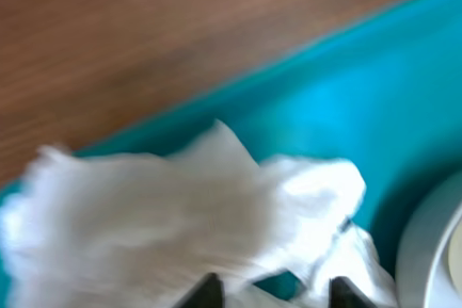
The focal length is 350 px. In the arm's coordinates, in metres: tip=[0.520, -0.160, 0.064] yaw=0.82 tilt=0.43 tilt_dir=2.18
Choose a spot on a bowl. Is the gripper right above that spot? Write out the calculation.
Bowl: pixel (428, 263)
Spot straight below the gripper: (266, 258)
Error right in the image ≈ 0.058 m
Error up in the image ≈ -0.001 m
Image right, in the arm's axes = (cos(yaw), sin(yaw)) = (cos(0.82), sin(0.82)) = (0.682, 0.731)
Image up, in the arm's axes = (-sin(yaw), cos(yaw)) = (-0.731, 0.682)
Move = error right × image right + error up × image up = 0.058 × (0.682, 0.731) + (-0.001) × (-0.731, 0.682) = (0.040, 0.042) m
New position = tip + move = (0.520, -0.160) + (0.040, 0.042) = (0.560, -0.118) m
Length of the move = √(0.040² + 0.042²) = 0.058 m
Lined up (within 0.02 m)? 0.058 ≥ 0.02, so no
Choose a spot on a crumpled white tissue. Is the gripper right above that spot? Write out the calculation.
Crumpled white tissue: pixel (139, 231)
Spot straight below the gripper: (266, 258)
Error right in the image ≈ -0.046 m
Error up in the image ≈ 0.009 m
Image right, in the arm's axes = (cos(yaw), sin(yaw)) = (cos(0.82), sin(0.82)) = (0.682, 0.731)
Image up, in the arm's axes = (-sin(yaw), cos(yaw)) = (-0.731, 0.682)
Move = error right × image right + error up × image up = -0.046 × (0.682, 0.731) + 0.009 × (-0.731, 0.682) = (-0.038, -0.027) m
New position = tip + move = (0.520, -0.160) + (-0.038, -0.027) = (0.482, -0.187) m
Length of the move = √((-0.038)² + (-0.027)²) = 0.047 m
Lined up (within 0.02 m)? 0.047 ≥ 0.02, so no
